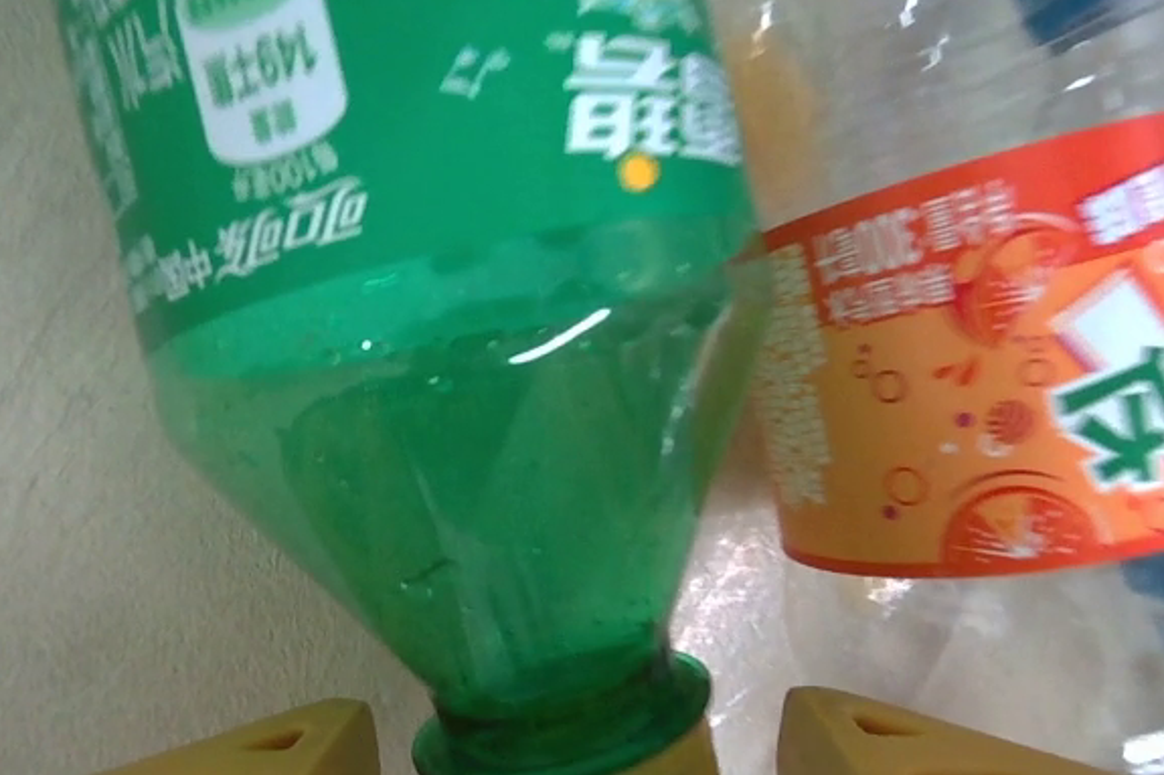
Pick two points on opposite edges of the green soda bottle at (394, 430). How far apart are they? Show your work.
True size ≈ 5.1 cm
Edge pixels: (202, 470), (751, 357)
Apparent size = √((751 - 202)² + (470 - 357)²) = 561 px
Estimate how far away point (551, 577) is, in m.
0.068
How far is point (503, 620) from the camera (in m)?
0.069
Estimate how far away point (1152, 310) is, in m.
0.074
